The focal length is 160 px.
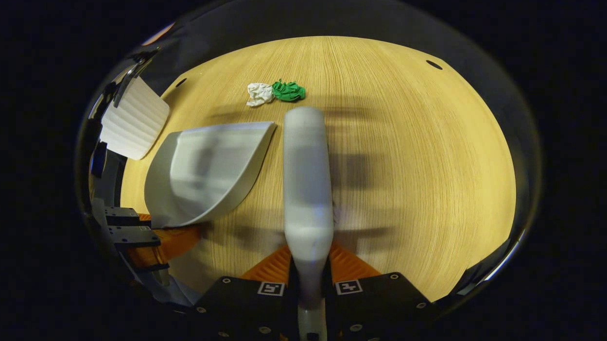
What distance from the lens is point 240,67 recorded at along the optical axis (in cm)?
25.3

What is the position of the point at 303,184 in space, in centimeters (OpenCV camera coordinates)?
(0.0, 1.0, 10.0)

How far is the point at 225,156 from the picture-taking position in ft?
0.60

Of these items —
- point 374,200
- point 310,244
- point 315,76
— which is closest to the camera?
point 310,244

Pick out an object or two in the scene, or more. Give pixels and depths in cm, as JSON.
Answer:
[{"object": "broom", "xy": [306, 184], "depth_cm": 10.0}]

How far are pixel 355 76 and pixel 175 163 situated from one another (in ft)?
1.11

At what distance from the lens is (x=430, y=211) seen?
12.7cm

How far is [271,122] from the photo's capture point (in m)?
0.18

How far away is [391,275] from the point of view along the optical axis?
6.2cm

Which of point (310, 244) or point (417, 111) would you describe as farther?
point (417, 111)

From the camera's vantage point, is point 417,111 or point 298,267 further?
point 417,111

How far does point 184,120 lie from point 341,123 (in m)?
0.29

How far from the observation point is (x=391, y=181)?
0.479 ft

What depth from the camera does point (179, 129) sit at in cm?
22.4

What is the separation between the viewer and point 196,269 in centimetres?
14.6

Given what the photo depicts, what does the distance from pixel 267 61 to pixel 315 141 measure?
28.4 cm

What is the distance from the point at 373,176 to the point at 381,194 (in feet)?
0.08

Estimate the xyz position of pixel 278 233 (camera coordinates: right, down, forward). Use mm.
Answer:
(-26, 75, 150)
